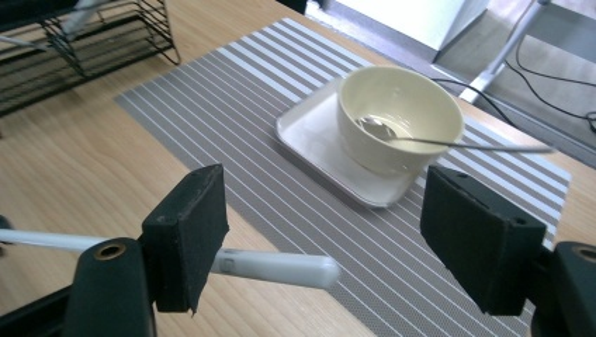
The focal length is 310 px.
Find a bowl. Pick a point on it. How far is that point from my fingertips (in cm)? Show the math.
Where the fingertips would meet: at (321, 185), depth ≈ 11.2 cm
Bowl: at (385, 93), depth ≈ 33.6 cm
Forward = object depth − fingertip depth = 33.6 − 11.2 = 22.4 cm
Right of the fingertips ≈ 8.8 cm
Down from the fingertips ≈ -8.9 cm
Total distance = √(forward² + right² + down²) = √(22.4² + 8.8² + (-8.9)²) = 25.7 cm
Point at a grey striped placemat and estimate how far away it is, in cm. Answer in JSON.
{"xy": [210, 108], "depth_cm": 34.9}
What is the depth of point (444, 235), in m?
0.087
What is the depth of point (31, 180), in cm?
27.0
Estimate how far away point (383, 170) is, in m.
0.294
